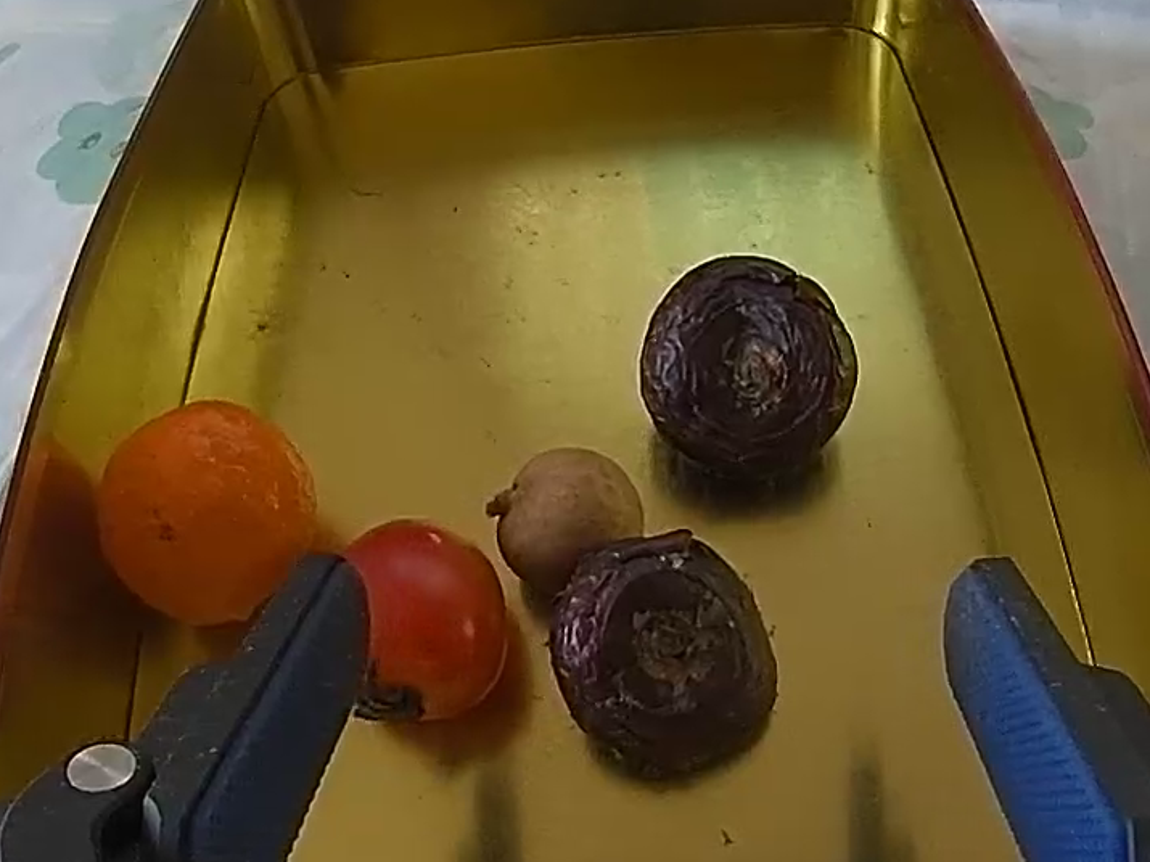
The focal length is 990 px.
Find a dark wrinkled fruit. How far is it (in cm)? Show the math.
Position in the image: (661, 658)
Edge pixels: (561, 693), (758, 617)
Span in pixels = sqrt((758 - 561)**2 + (693 - 617)**2) = 211 px
Actual span ~ 3.2 cm
Depth = focal length * actual span / span in pixels = 990 * 3.2 / 211 = 15.0 cm
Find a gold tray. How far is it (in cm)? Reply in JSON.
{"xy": [428, 156], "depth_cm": 23.9}
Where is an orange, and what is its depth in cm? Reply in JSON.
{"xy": [206, 505], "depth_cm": 14.2}
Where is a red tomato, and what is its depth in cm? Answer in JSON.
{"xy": [438, 599], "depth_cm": 14.3}
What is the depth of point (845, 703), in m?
0.154
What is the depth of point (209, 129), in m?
0.212
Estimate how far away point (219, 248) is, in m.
0.220
